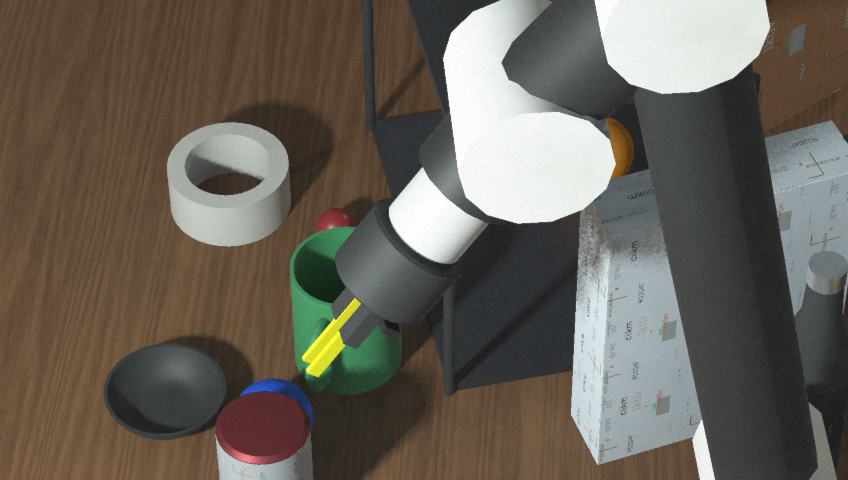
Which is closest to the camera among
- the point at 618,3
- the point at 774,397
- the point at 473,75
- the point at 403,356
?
the point at 618,3

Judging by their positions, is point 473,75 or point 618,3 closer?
point 618,3

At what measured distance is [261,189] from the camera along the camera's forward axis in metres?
2.45

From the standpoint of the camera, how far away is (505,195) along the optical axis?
6.080 feet

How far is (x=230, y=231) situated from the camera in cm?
245.5

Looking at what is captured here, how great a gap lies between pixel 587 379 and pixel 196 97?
54.3 centimetres

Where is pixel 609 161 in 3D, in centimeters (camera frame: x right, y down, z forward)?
(12.1, -5.1, 183.9)

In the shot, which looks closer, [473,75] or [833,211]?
[473,75]

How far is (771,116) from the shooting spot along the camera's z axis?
8.375 ft

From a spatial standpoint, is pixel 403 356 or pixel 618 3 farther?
pixel 403 356

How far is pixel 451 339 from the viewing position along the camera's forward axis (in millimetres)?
2296

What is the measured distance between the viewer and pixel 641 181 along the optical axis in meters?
2.14

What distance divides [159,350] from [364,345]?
17.8 centimetres

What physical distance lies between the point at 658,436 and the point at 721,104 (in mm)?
570

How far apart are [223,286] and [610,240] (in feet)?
1.51

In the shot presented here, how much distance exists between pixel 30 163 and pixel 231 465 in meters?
0.49

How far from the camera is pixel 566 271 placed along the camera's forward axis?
7.986 feet

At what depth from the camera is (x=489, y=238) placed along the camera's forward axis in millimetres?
2462

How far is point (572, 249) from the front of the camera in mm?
2452

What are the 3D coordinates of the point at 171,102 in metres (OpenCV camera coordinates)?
(-0.234, -0.127, 2.596)

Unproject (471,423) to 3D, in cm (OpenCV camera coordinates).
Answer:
(3.9, 15.2, 232.6)

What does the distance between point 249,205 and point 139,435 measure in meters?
0.25

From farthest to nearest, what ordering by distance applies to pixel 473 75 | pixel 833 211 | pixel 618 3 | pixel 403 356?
1. pixel 403 356
2. pixel 833 211
3. pixel 473 75
4. pixel 618 3
